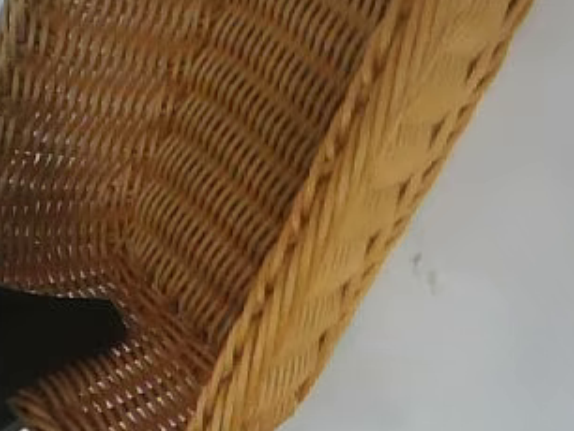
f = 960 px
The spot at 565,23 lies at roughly 299 millimetres from the camera.
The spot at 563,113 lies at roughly 297 millimetres from the camera.
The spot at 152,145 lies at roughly 414 millimetres from the camera.
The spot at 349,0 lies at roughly 352 millimetres from the camera.
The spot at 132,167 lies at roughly 416 millimetres from the camera.
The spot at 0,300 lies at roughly 337 millimetres from the camera.
